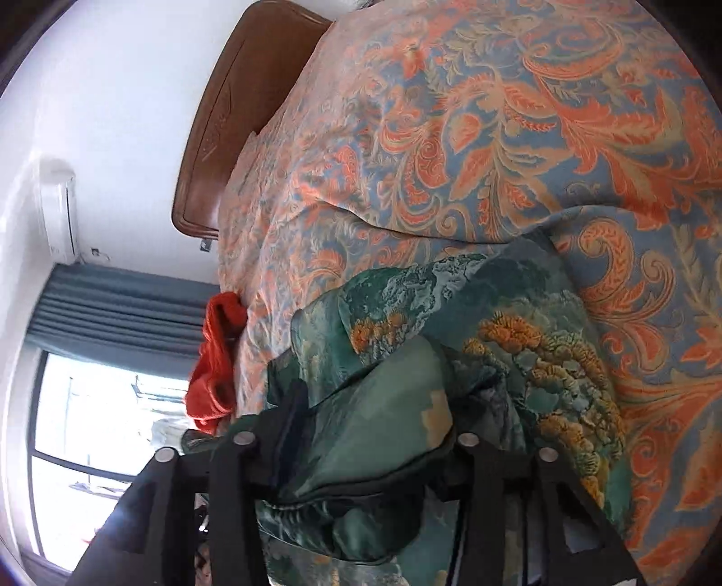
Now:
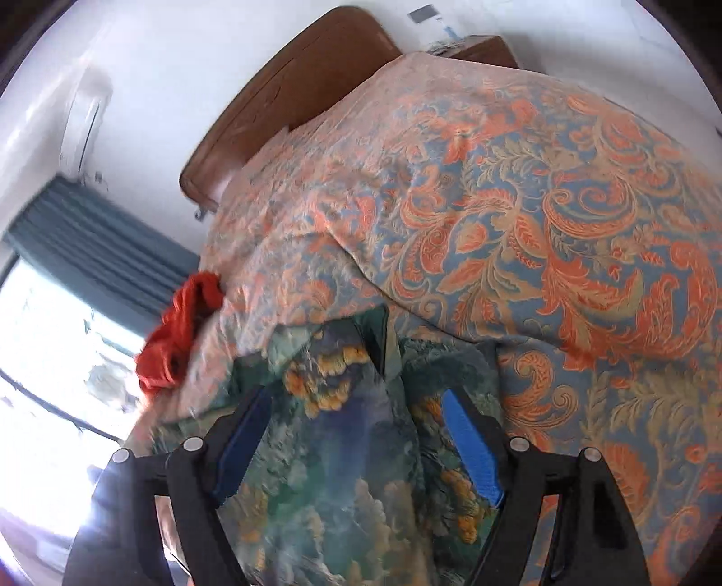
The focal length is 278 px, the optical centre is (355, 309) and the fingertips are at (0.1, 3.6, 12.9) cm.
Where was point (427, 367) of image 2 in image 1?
[469, 284]
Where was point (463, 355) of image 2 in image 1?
[510, 250]
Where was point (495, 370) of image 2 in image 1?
[558, 258]
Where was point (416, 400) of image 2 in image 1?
[470, 332]
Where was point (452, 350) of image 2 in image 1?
[494, 255]
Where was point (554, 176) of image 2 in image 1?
[522, 39]
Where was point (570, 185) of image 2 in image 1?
[542, 38]
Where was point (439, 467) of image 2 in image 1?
[531, 416]
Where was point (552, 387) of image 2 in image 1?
[637, 258]
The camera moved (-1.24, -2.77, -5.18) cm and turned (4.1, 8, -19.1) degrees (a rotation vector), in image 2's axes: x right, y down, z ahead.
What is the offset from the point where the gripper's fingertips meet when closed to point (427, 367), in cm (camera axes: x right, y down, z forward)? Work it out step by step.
Same point in image 1: (469, 284)
Lens distortion: small
With the camera's turn undone = (469, 284) rotated by (-4.1, -8, 19.1) degrees = (425, 335)
Disparity in y = 335 - 367 = -32 px
Pixels from centre = 335 - 309 = 26 px
Depth = (focal length * move down - pixels from centre * move ahead) / disparity = (278 * (-2.77) - 26 * (-5.18)) / (-32) = (-770.06 - (-134.68)) / (-32) = -635.38 / (-32) = 19.9 cm
Right of the camera ≈ 5.3 cm
Down from the camera ≈ 4.3 cm
Offset = (right, down, depth) - fingertips = (5.3, 4.3, 19.9) - (0.1, 3.6, 12.9) = (5.2, 0.7, 7.0) cm
Between the fingers? no
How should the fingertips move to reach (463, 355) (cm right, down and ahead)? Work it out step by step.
Same point in image 1: (510, 250)
Lens distortion: too large to triangulate
Depth ≈ 18.3 cm
Right of the camera ≈ 7.5 cm
Down from the camera ≈ 3.2 cm
Offset = (right, down, depth) - fingertips = (7.5, 3.2, 18.3) - (0.1, 3.6, 12.9) = (7.4, -0.4, 5.4) cm
Between the fingers? no
